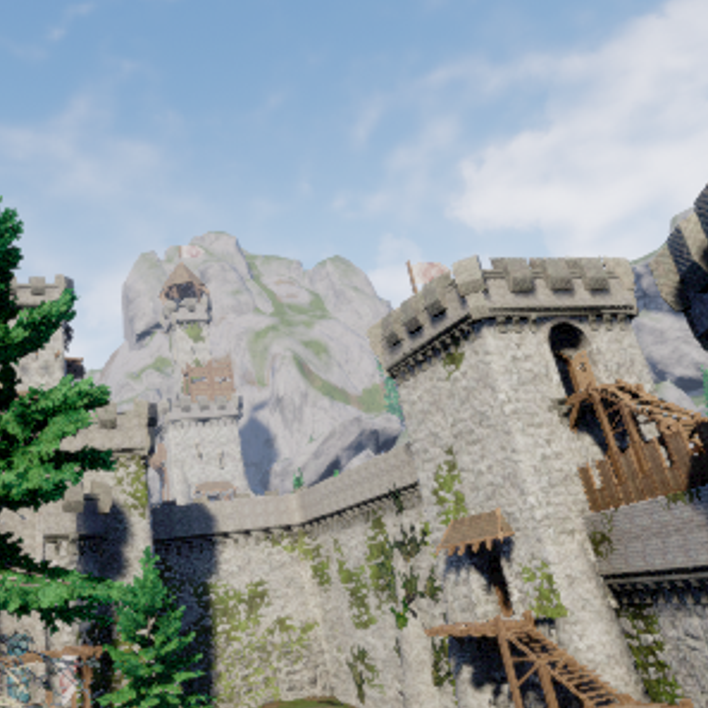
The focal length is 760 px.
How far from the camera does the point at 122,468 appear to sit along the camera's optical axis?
57.0 meters

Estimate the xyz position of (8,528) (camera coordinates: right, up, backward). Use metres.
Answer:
(-22.68, -11.22, -49.24)

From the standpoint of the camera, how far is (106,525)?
5533 cm

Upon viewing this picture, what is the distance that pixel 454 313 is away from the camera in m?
42.8

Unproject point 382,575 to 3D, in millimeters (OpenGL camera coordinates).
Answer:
(1483, -15070, -57952)

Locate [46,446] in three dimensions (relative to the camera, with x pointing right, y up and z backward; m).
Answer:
(-3.69, -1.09, -8.93)

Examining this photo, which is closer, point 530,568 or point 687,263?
point 687,263

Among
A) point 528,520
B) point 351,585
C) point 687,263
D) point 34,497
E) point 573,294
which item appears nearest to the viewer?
point 34,497

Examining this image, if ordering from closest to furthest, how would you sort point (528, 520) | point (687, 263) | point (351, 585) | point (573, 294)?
point (687, 263), point (528, 520), point (573, 294), point (351, 585)

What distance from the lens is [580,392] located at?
40.5m

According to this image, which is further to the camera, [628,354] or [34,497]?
[628,354]

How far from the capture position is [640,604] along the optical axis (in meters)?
37.5

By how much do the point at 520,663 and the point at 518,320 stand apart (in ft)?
54.5

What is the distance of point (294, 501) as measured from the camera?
70427mm

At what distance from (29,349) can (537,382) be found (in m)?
34.5

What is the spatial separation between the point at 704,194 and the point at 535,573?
75.7ft

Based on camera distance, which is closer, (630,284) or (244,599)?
(630,284)

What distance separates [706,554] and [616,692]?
8648 mm

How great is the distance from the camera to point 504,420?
40623 mm

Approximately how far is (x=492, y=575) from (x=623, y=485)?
10.0m

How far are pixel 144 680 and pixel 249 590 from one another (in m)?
25.8

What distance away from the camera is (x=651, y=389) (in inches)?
1763

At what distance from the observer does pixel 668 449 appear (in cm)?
3474
